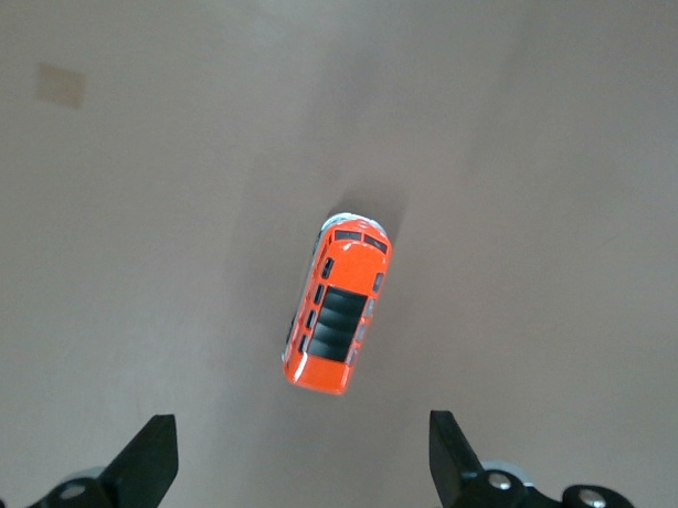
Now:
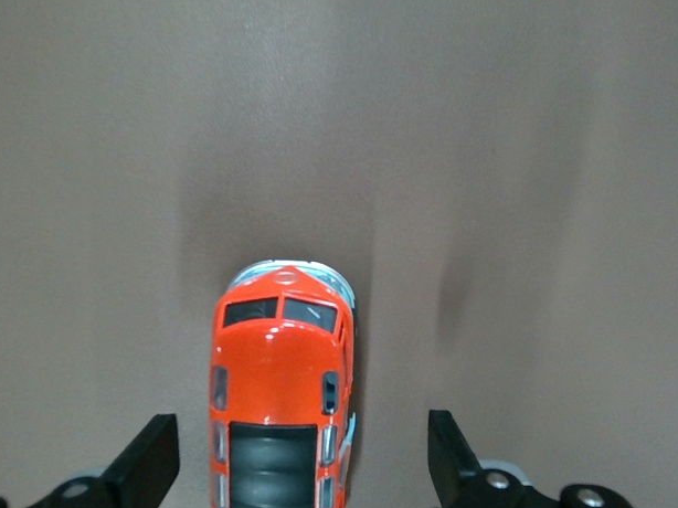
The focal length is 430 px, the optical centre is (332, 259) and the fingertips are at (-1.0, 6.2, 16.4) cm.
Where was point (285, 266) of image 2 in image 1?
[358, 218]
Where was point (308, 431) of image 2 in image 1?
[363, 297]
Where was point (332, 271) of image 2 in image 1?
[381, 226]
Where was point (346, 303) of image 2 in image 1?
[389, 244]
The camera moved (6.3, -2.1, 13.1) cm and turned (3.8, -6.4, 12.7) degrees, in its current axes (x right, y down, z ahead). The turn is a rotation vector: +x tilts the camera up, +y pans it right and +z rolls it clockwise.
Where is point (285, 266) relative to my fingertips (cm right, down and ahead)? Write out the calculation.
Same point in image 1: (358, 218)
Lens distortion: small
Corrected for the turn = (358, 218) rotated by (-3.8, 6.4, -12.7) degrees = (400, 236)
Disparity in x = 400 - 285 = 115 px
Pixels from centre = 400 - 332 = 68 px
Depth = (focal length × move right - pixels from centre × move ahead) / disparity = (430 × 6.3 - 68 × 13.1) / 115 = (2709 - 890.8) / 115 = 1818.2 / 115 = 15.8 cm
Right of the camera = (x - centre x) × depth / focal length = (285 - 332) × 15.8 / 430 = -1.7 cm
Down from the camera = (y - centre y) × depth / focal length = (266 - 259) × 15.8 / 430 = 0.3 cm
Offset = (right, down, depth) - fingertips = (-1.7, 0.3, 15.8) - (-1.0, 6.2, 16.4) = (-0.7, -5.9, -0.6) cm
Is that point where the fingertips would close? no
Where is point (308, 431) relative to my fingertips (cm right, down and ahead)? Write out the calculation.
Same point in image 1: (363, 297)
Lens distortion: small
Corrected for the turn = (363, 297) rotated by (-3.8, 6.4, -12.7) degrees = (423, 313)
Disparity in y = 313 - 431 = -118 px
Pixels from centre = 313 - 259 = 54 px
Depth = (focal length × move down - pixels from centre × move ahead) / disparity = (430 × (-2.1) - 54 × 13.1) / (-118) = (-903 - 707.4) / (-118) = -1610.4 / (-118) = 13.6 cm
Right of the camera = (x - centre x) × depth / focal length = (308 - 332) × 13.6 / 430 = -0.8 cm
Down from the camera = (y - centre y) × depth / focal length = (431 - 259) × 13.6 / 430 = 5.4 cm
Offset = (right, down, depth) - fingertips = (-0.8, 5.4, 13.6) - (-1.0, 6.2, 16.4) = (0.2, -0.8, -2.8) cm
Is that point where the fingertips would close? maybe
